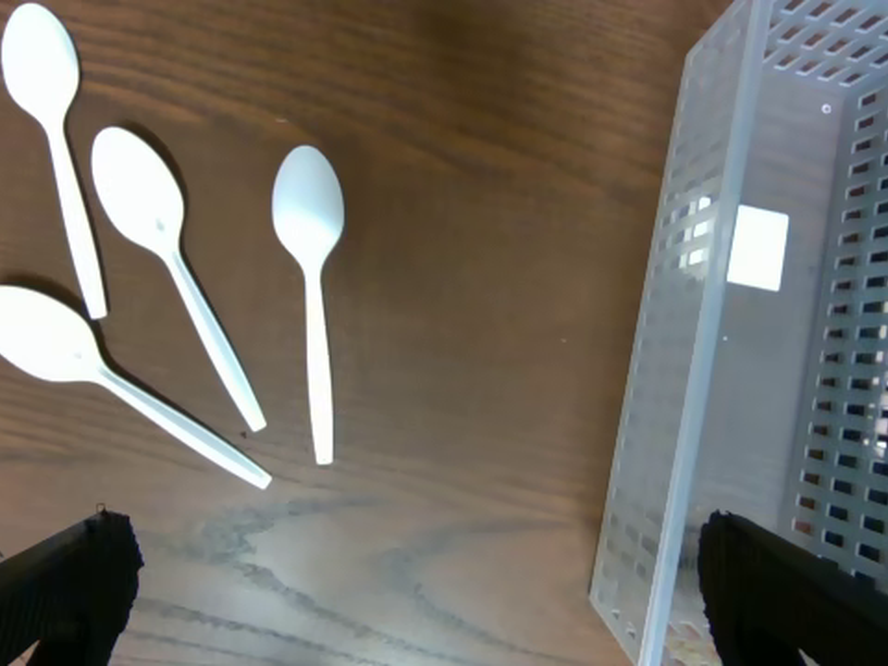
Q: The bin at (777, 352) - right of the hand or not? Answer in JSON.
A: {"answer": true}
Q: Approach-axis distance from fingertips to the bin at (777, 352), please. In mm, please. Answer in JSON.
A: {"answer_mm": 232}
